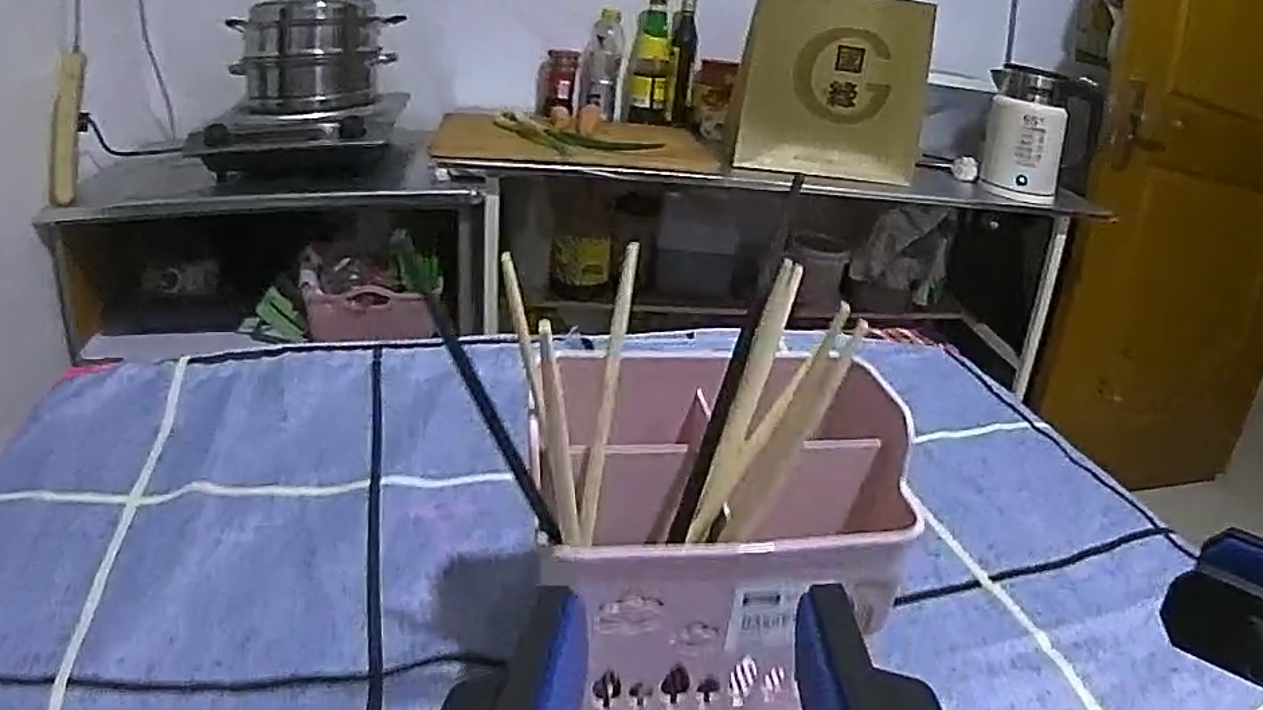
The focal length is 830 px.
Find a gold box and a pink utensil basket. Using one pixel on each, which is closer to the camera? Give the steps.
Gold box: at (837, 63), depth ~ 118.1 cm
Pink utensil basket: at (688, 628), depth ~ 30.3 cm
Compare the depths: 30.3 < 118.1
Closer: pink utensil basket
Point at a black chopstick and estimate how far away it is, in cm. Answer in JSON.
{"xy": [741, 355], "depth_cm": 31.0}
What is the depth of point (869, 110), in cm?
123.0
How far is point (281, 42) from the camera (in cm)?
109.7
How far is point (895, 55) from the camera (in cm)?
118.6
